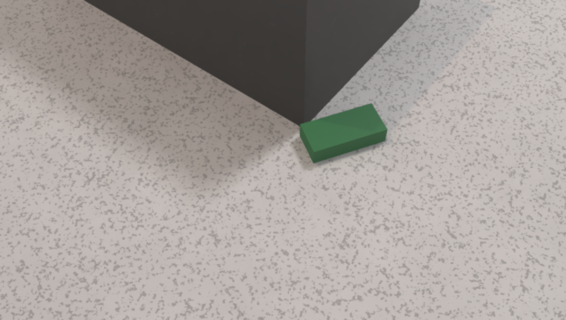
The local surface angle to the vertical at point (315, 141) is 90°.
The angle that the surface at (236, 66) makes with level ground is 90°.
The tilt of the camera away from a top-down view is 36°.
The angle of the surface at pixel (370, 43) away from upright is 0°.
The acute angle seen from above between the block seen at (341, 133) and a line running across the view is 20°.
